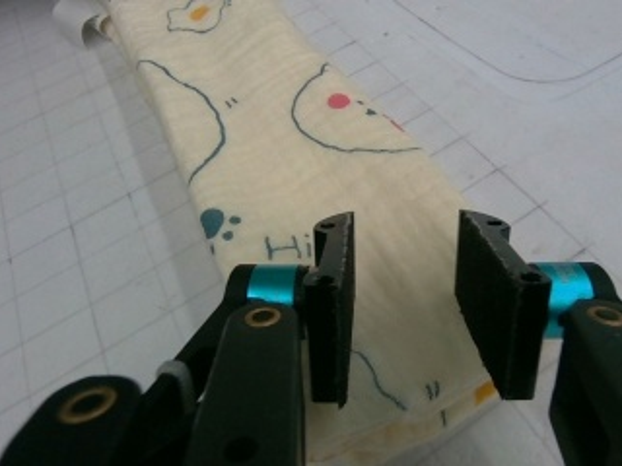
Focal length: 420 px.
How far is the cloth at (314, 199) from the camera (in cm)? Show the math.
True size ≈ 6.7 cm
Endpoints: (212, 247), (420, 151)
Apparent size = √((420 − 212)² + (247 − 151)²) = 229 px
Depth = focal length × true size ÷ apparent size = 420 × 6.7 ÷ 229 = 12.3 cm
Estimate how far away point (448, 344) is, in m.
0.087
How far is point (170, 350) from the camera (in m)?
0.126
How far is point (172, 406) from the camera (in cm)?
6.3
